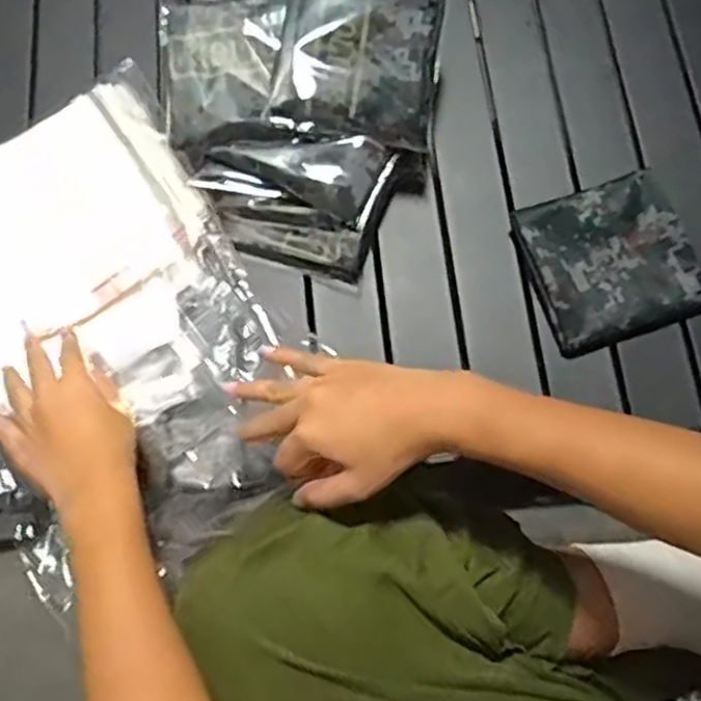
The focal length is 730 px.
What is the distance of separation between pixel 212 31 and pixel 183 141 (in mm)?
95

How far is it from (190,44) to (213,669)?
461 millimetres

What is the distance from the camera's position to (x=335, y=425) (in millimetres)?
439

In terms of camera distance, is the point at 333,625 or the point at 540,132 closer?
the point at 333,625

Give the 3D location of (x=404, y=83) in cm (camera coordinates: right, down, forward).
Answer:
(4.2, -20.9, 56.0)

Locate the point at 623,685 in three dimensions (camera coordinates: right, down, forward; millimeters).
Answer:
(210, 257, 567)

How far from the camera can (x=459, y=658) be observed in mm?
453

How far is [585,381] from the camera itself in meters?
0.567

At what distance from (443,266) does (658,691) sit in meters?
0.363

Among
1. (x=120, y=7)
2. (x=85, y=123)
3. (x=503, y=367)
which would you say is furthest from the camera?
(x=120, y=7)

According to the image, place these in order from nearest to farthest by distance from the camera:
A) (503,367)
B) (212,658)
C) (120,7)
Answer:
(212,658) < (503,367) < (120,7)

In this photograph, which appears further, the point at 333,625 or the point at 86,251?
the point at 86,251

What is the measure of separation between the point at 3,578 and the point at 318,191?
0.387 metres

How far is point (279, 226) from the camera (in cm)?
59.0

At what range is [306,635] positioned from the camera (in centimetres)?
43.1

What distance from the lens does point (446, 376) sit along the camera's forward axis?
1.433 ft

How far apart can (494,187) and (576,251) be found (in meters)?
0.089

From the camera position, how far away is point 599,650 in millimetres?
526

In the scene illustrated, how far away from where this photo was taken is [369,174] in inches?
22.27

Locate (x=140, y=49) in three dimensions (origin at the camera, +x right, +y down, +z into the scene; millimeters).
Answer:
(-199, -286, 680)

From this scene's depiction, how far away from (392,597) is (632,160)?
1.328 ft

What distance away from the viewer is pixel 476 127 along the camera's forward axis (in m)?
0.621

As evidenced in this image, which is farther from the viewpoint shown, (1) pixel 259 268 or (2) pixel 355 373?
(1) pixel 259 268
